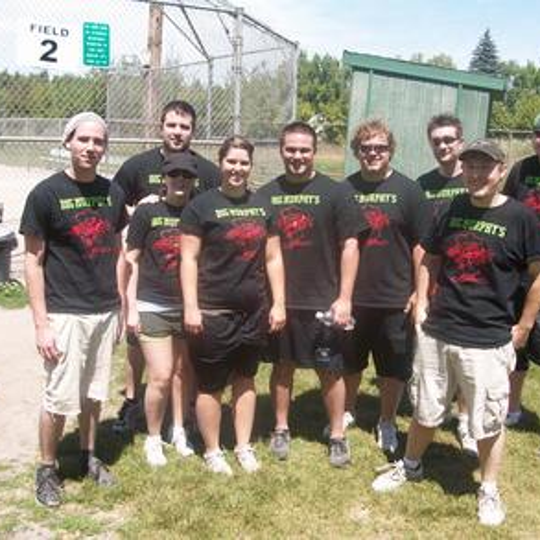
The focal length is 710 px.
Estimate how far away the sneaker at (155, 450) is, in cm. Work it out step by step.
Edge pixels: (151, 435), (157, 466)
Actual size across the view: about 16.6 cm
Size in the image = sqrt((157 - 151)^2 + (466 - 435)^2) = 32 px
Depth = focal length * actual size / size in the image = 710 * 16.6 / 32 = 368.3 cm
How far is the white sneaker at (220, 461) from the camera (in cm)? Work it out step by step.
Edge pixels: (215, 449), (227, 475)
Actual size across the view: about 14.8 cm
Size in the image = sqrt((227 - 215)^2 + (475 - 449)^2) = 29 px
Depth = focal length * actual size / size in the image = 710 * 14.8 / 29 = 362.3 cm
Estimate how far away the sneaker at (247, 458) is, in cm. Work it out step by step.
Edge pixels: (241, 446), (253, 472)
Actual size across the view: about 14.6 cm
Size in the image = sqrt((253 - 241)^2 + (472 - 446)^2) = 29 px
Depth = focal length * actual size / size in the image = 710 * 14.6 / 29 = 357.4 cm
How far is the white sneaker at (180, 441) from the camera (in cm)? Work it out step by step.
Edge pixels: (173, 425), (186, 456)
Actual size across the view: about 18.3 cm
Size in the image = sqrt((186 - 173)^2 + (456 - 425)^2) = 34 px
Depth = focal length * actual size / size in the image = 710 * 18.3 / 34 = 382.1 cm
